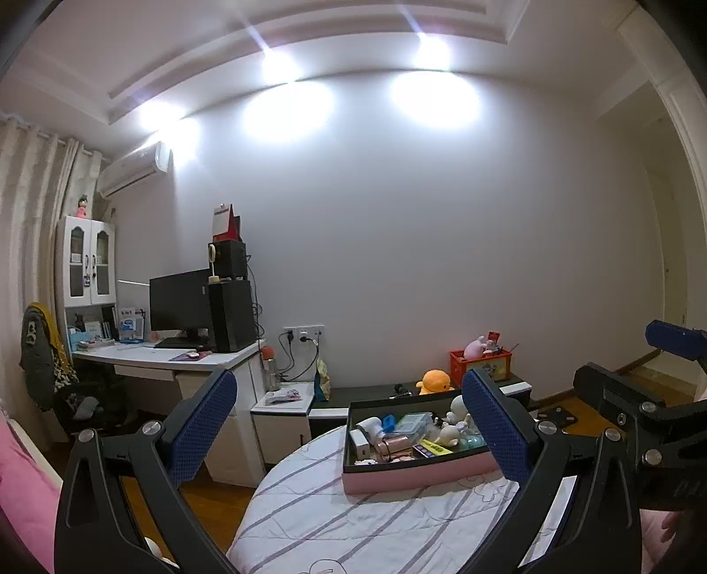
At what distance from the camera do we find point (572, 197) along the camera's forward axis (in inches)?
56.63

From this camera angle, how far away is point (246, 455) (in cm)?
108.4

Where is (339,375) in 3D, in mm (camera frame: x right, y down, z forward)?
(-45, 510, 1578)

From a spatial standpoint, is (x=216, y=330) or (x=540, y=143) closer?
(x=216, y=330)

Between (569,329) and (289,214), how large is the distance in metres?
2.088

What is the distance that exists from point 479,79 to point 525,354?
6.885 feet

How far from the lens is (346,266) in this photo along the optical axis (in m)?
1.561

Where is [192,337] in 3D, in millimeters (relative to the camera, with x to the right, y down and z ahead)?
(-993, 298, 1534)

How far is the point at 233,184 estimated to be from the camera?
160.7cm

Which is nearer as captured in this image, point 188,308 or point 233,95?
point 188,308

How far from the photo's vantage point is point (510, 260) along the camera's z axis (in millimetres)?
1494

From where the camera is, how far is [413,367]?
60.92 inches

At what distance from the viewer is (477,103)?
4.855 feet

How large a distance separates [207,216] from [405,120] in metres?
1.473

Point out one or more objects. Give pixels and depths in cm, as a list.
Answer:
- striped white cloth [354,521]: 26.5 cm

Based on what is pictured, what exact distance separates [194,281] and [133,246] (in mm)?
898

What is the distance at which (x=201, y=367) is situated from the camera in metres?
1.068

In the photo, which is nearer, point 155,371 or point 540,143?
point 155,371
